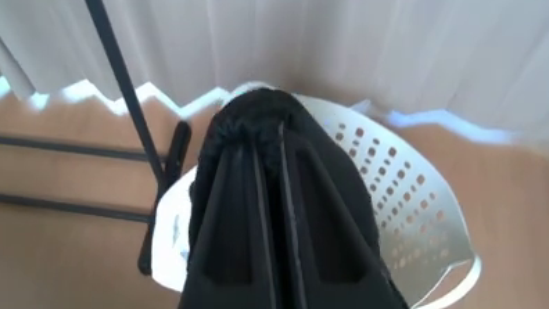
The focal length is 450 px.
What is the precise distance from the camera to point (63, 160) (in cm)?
115.1

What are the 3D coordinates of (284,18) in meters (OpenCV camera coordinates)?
(0.022, -0.290, 0.981)

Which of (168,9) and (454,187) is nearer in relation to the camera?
(168,9)

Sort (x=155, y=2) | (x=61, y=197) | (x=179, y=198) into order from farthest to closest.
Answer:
1. (x=61, y=197)
2. (x=155, y=2)
3. (x=179, y=198)

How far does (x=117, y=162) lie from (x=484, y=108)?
0.930 m

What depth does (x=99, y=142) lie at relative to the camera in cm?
118.8

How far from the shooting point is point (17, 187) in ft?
3.619

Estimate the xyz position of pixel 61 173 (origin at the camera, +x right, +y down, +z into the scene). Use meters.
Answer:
(-0.549, 0.050, 1.127)

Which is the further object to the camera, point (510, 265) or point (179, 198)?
point (510, 265)

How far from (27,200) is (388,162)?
0.852m

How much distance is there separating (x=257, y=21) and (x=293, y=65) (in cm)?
18.9

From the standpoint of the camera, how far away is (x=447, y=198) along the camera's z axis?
77.4cm

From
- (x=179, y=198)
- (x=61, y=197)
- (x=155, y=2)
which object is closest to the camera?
(x=179, y=198)

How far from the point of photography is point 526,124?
117.0cm

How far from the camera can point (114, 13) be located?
3.363ft

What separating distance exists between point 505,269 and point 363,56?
56.4cm

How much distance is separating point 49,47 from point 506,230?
3.921 ft

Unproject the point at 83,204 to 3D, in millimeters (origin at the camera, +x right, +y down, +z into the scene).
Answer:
(-470, 124, 1082)

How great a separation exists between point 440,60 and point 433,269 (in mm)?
498

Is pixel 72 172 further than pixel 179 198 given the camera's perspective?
Yes

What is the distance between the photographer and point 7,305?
0.949 m

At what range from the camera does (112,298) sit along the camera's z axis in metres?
0.965

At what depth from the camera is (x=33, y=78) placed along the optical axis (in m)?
1.166
